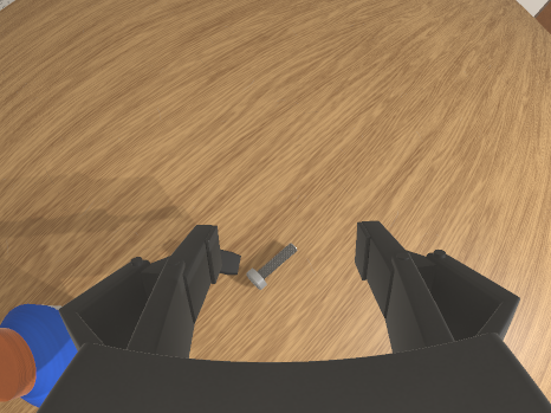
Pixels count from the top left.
Of the bolt at (270,266) and the bottle at (21,354), which has the smaller depth? -> Should be the bottle.
Find out if the spot at pixel (500,281) is farther than 0.5 m from the camera -> no
Say which is more distant from the camera: the spot at pixel (51,281) or the spot at pixel (548,245). -> Probably the spot at pixel (548,245).
Camera distance of the spot at pixel (342,220)? -> Roughly 0.233 m from the viewpoint.
Estimate the distance from the camera to the spot at pixel (52,230). -> I'd say 0.191 m.
